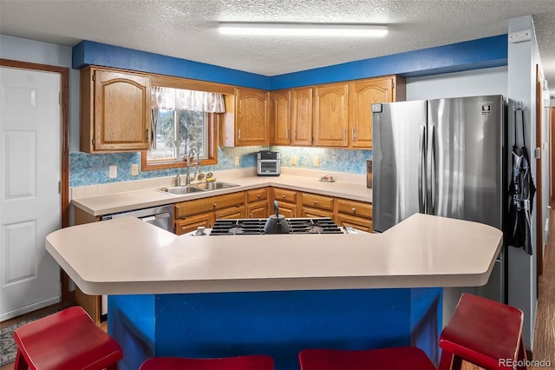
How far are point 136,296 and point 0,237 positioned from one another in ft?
7.71

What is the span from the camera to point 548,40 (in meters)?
3.24

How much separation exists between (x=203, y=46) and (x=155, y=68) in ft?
2.03

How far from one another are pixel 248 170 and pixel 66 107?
234cm

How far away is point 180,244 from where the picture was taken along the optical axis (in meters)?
1.50

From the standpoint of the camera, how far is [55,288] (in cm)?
331

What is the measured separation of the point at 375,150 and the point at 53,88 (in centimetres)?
291

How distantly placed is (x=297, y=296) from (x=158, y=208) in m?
2.26

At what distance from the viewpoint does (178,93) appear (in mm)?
3990

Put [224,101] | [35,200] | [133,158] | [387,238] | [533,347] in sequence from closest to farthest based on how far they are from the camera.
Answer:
[387,238] → [533,347] → [35,200] → [133,158] → [224,101]

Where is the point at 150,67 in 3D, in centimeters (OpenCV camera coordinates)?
(-124, -115, 351)

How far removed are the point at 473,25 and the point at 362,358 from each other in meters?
2.59

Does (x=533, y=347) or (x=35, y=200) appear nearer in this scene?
(x=533, y=347)

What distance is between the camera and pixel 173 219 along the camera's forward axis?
11.1 feet

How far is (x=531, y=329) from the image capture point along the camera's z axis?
2.55m

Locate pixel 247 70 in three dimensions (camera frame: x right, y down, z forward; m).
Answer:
(-0.37, -1.39, 4.38)

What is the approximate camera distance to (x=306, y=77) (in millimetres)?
4375

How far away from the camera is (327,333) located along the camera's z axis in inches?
54.6

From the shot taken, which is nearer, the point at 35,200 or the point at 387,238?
the point at 387,238

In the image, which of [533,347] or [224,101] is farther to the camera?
[224,101]

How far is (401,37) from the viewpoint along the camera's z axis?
9.82 feet

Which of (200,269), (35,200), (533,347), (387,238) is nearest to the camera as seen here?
(200,269)

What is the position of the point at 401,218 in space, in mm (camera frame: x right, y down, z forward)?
(1030, 278, 2988)
